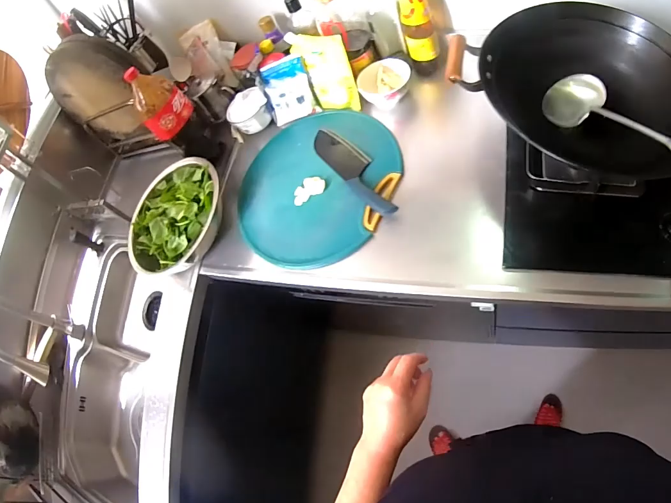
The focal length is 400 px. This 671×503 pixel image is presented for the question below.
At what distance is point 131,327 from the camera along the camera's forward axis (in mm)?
1039

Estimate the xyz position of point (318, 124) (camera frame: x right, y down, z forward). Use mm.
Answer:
(-46, -280, 845)

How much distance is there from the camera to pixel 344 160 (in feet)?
2.490

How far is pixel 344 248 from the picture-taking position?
71.1 cm

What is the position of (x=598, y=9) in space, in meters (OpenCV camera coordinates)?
(0.419, -0.426, 0.466)

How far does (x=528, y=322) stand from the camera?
38.23 inches

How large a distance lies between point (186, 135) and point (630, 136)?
3.031 ft

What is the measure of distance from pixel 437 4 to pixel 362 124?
0.304 metres

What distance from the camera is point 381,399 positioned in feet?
1.444

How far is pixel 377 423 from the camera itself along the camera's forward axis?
426 mm

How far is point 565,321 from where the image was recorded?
2.865 ft

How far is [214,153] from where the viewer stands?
0.914 m

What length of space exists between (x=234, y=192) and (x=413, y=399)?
0.606 m

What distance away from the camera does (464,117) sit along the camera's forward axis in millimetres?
776

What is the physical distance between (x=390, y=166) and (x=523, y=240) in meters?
0.284

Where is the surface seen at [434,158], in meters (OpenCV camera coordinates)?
(0.189, -0.181, 0.734)
